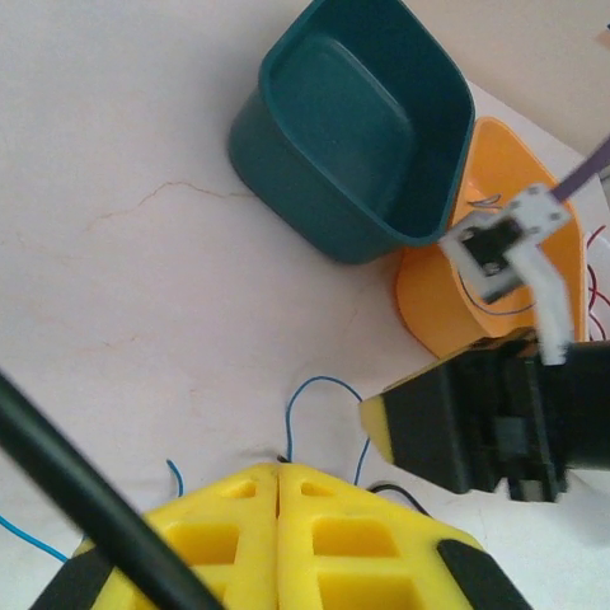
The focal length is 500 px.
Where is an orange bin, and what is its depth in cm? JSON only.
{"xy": [442, 314], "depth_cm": 35.1}
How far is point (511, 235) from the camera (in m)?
0.218
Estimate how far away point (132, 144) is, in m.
0.302
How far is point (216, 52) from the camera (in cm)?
37.1
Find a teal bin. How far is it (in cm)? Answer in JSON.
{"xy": [350, 139], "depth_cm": 42.5}
